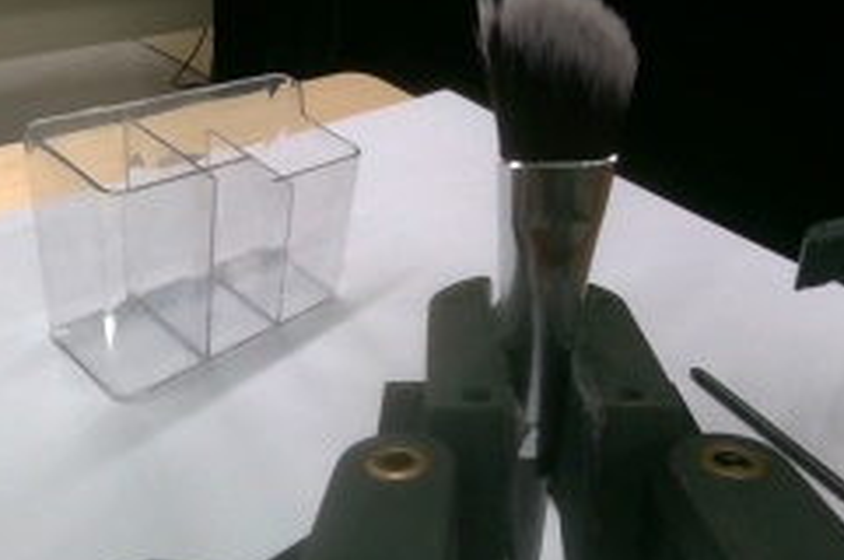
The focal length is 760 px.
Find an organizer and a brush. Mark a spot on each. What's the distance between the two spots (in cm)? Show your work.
Organizer: at (194, 183), depth ≈ 27.8 cm
Brush: at (558, 54), depth ≈ 7.1 cm
Gap in the image plane ≈ 10.6 cm
Depth gap = 27.8 − 7.1 = 20.7 cm
Distance = √(gap in the image plane² + depth gap²) = √(10.6² + 20.7²) = 23.3 cm
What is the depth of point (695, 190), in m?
1.09
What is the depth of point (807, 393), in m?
0.42
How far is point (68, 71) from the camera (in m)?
1.81
